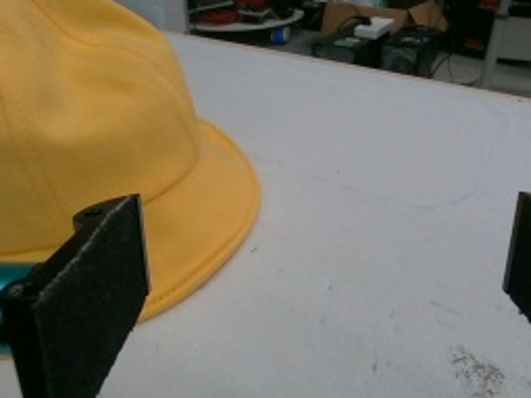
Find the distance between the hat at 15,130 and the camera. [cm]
16.2 cm

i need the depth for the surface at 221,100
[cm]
37.6 cm

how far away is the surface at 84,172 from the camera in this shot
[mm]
173 mm

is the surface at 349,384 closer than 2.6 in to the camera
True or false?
false

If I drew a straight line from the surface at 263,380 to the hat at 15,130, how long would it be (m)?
0.124 m

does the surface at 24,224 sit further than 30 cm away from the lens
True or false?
false

